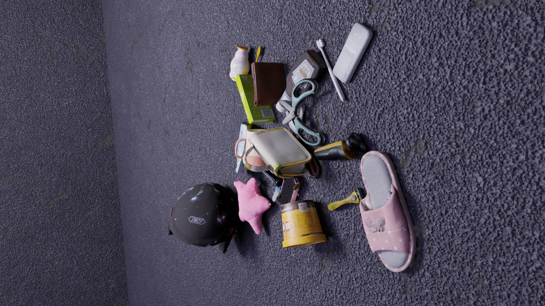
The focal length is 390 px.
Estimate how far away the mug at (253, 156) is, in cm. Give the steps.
Endpoints: (252, 129), (252, 165)
Real size ≈ 11.4 cm
Size in pixels = 165 - 129 = 36 px
Distance = focal length · real size / size in pixels = 390 · 11.4 / 36 = 123.5 cm
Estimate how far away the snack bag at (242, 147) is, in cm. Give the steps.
Endpoints: (245, 123), (235, 181)
Real size ≈ 19.5 cm
Size in pixels = √((245 - 235)² + (181 - 123)²) = 59 px
Distance = focal length · real size / size in pixels = 390 · 19.5 / 59 = 128.9 cm
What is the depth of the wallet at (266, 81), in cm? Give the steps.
Endpoints: (268, 62), (268, 104)
Real size ≈ 12.1 cm
Size in pixels = 104 - 62 = 42 px
Distance = focal length · real size / size in pixels = 390 · 12.1 / 42 = 112.4 cm
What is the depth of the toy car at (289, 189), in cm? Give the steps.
Endpoints: (294, 176), (284, 204)
Real size ≈ 8.5 cm
Size in pixels = √((294 - 284)² + (204 - 176)²) = 30 px
Distance = focal length · real size / size in pixels = 390 · 8.5 / 30 = 110.5 cm
